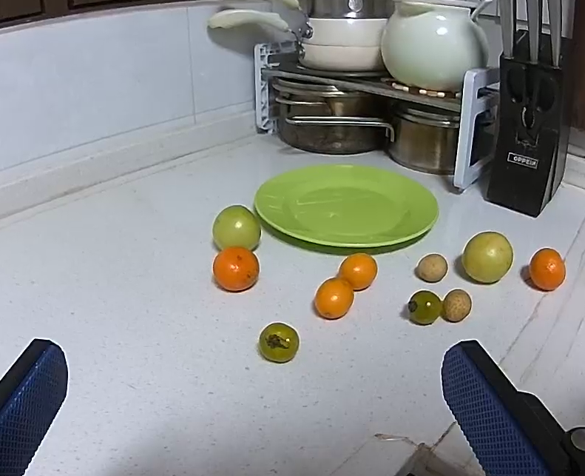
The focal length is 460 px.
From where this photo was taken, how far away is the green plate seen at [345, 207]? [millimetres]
558 mm

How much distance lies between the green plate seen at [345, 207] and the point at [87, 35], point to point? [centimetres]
42.6 cm

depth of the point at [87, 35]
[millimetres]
545 mm

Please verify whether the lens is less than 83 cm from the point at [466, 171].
yes

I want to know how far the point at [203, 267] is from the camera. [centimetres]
44.6 cm

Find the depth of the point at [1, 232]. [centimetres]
49.5 cm

